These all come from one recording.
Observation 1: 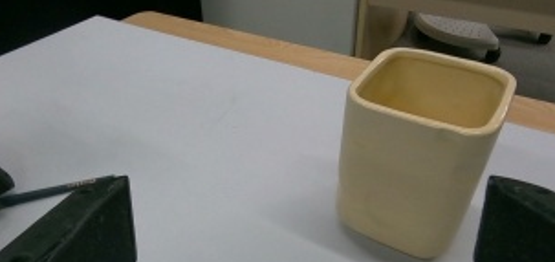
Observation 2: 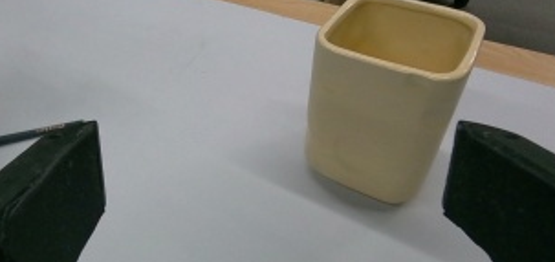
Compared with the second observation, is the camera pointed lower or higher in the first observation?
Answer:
Higher
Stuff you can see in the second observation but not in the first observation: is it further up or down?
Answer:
Down
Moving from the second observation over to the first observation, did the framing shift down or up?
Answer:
Up
